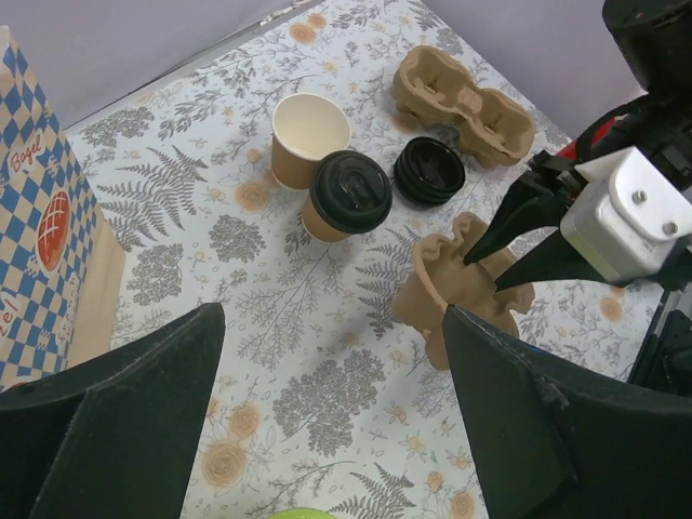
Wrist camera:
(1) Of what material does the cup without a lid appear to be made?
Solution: The cup without a lid appears to be made of paper.
(2) Can you tell if the open paper cup at (310, 134) is closer to the camera than pixel (539, 40)?
Solution: yep
(3) How far off is pixel (253, 416) from whoever took this picture? In mm, please. No need to be exact. Number only.
Solution: 419
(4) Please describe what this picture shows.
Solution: The picture shows a table with a floral and fern pattern holding two takeout cups, black lids, brown molded cup carriers and a blue-and-white checkered package, while a black and white robotic gripper reaches in from the right and dark gripper fingers appear in the foreground.
(5) Pick the nearer of pixel (479, 17) and the takeout coffee at (348, 195).
Solution: takeout coffee at (348, 195)
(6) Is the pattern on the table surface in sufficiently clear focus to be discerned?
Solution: Yes, the pattern on the table surface is in clear enough focus to be discerned.
